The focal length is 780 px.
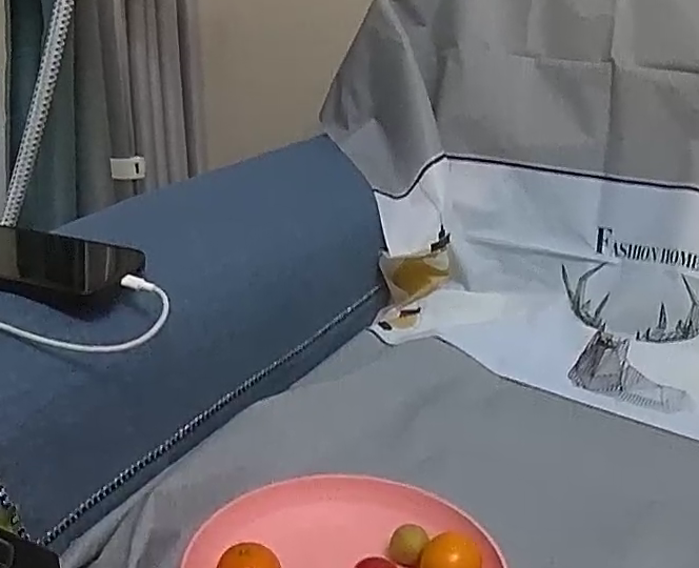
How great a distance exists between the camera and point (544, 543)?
51.0cm

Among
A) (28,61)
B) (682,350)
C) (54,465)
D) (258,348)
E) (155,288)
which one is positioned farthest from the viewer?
(28,61)

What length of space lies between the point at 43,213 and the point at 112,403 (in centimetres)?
63.0

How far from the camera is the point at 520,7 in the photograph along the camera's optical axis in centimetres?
83.1

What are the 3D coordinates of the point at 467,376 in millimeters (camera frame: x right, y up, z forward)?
(109, -83, 718)

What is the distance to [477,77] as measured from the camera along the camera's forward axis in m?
0.85

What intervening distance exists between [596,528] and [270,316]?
31.3cm

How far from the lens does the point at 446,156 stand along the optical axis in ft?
2.81

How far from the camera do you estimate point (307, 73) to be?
118.4cm

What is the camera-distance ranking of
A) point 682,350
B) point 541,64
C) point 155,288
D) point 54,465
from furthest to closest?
point 541,64, point 682,350, point 155,288, point 54,465

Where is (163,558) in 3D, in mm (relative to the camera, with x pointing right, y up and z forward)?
(-116, -166, 457)

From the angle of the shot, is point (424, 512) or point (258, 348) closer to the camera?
point (424, 512)

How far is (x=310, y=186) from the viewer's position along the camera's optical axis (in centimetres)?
77.9

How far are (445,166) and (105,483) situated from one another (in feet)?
1.69

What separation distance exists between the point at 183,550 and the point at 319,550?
8.8cm

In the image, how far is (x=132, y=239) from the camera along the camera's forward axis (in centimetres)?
60.8

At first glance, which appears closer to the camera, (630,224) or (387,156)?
(630,224)

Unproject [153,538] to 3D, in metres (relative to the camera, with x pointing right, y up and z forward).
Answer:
(-0.125, -0.157, 0.468)

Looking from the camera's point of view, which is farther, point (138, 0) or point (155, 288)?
point (138, 0)

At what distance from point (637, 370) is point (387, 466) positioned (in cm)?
29.5

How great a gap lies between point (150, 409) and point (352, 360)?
25.3 centimetres

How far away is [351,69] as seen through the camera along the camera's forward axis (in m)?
0.93

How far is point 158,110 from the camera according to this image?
3.892 feet
